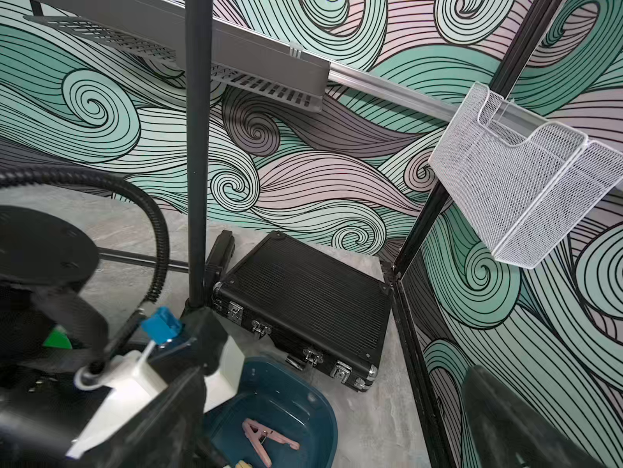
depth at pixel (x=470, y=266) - 50.0 cm.
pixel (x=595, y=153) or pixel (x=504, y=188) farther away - Pixel (x=504, y=188).
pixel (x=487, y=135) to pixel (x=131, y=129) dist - 70.4 cm.
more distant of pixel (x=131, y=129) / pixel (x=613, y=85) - Pixel (x=131, y=129).
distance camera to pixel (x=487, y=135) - 39.9 cm.
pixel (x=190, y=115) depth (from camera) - 29.2 cm.
